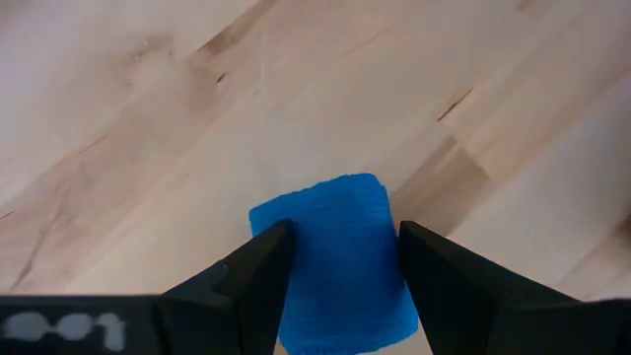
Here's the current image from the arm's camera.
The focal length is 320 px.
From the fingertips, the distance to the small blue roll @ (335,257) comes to 1 centimetre.
